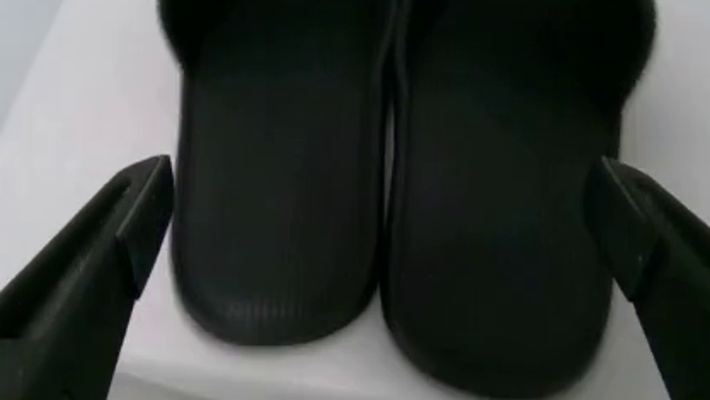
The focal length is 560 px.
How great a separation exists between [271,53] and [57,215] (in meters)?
0.106

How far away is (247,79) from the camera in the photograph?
8.26 inches

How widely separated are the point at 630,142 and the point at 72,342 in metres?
0.222

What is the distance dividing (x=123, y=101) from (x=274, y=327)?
126 millimetres

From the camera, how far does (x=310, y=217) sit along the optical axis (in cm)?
19.3

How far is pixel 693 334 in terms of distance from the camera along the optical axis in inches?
3.48

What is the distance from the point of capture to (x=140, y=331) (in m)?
0.192

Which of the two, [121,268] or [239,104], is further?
[239,104]

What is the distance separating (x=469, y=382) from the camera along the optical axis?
0.177m

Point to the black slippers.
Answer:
(406, 135)

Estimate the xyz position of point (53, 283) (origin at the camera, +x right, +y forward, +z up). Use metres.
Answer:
(-0.047, 0.086, -0.013)

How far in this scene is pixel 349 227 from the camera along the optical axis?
7.60 inches

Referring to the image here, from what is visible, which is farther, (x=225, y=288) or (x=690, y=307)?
(x=225, y=288)

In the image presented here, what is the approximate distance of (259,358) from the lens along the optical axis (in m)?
0.189

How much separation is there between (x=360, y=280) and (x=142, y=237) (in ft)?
0.315

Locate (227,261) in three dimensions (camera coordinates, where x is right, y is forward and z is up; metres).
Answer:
(-0.043, 0.189, -0.021)

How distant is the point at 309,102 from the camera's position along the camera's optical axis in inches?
8.11

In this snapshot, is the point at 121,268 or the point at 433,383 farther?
the point at 433,383
